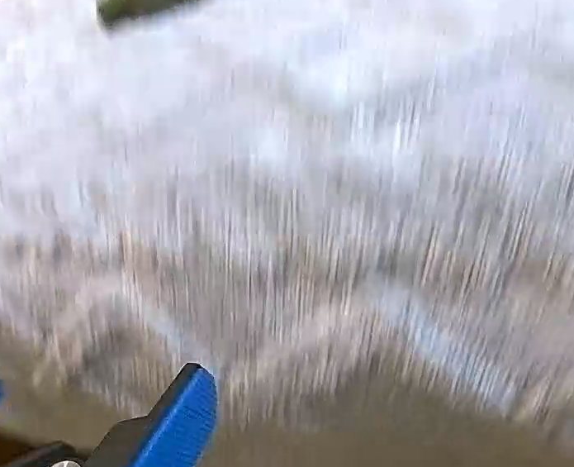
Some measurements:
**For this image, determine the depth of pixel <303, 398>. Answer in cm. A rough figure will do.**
16 cm.

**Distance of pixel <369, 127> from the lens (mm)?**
152 mm.

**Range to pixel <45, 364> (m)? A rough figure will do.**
0.22 m.

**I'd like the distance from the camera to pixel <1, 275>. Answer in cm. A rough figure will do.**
21 cm.

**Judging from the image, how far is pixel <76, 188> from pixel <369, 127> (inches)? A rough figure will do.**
5 in.

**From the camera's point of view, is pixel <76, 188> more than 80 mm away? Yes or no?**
Yes.

